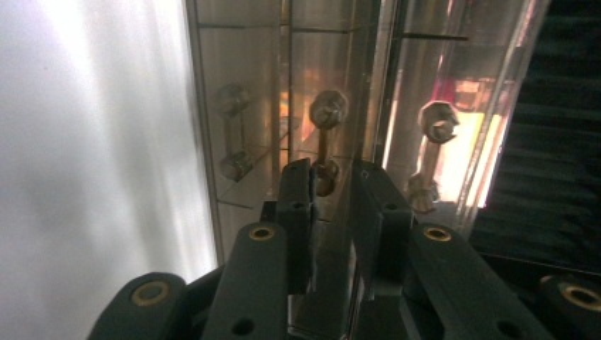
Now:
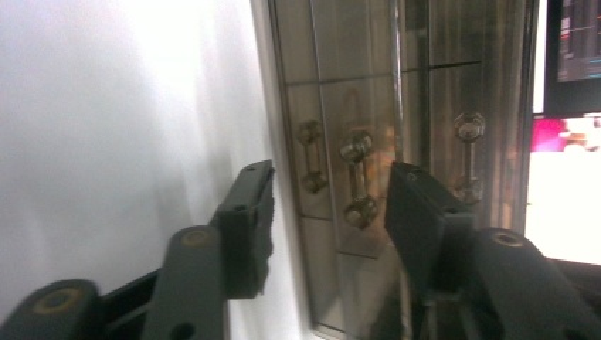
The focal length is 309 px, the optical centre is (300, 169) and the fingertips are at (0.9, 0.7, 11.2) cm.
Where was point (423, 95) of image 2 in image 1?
[389, 70]
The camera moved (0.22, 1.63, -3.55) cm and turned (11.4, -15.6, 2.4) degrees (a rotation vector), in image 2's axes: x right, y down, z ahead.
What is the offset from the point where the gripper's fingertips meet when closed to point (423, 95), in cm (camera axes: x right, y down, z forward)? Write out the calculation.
Same point in image 1: (389, 70)
Lens distortion: small
With the camera's turn undone = (389, 70) rotated by (-11.4, 15.6, -2.4) degrees = (480, 121)
Shift in x = 480 - 423 = 57 px
Pixels from centre = 480 - 300 = 180 px
Depth = (focal length × move right - pixels from centre × move ahead) / shift = (309 × 0.22 - 180 × (-3.55)) / 57 = (67.98 - (-639)) / 57 = 706.98 / 57 = 12.4 cm
Right of the camera = (x - centre x) × depth / focal length = (423 - 300) × 12.4 / 309 = 4.9 cm
Down from the camera = (y - centre y) × depth / focal length = (95 - 169) × 12.4 / 309 = -3.0 cm
Offset = (right, down, depth) - fingertips = (4.9, -3.0, 12.4) - (0.9, 0.7, 11.2) = (4.0, -3.7, 1.2) cm
If I closed now, would that point be between the fingertips? no
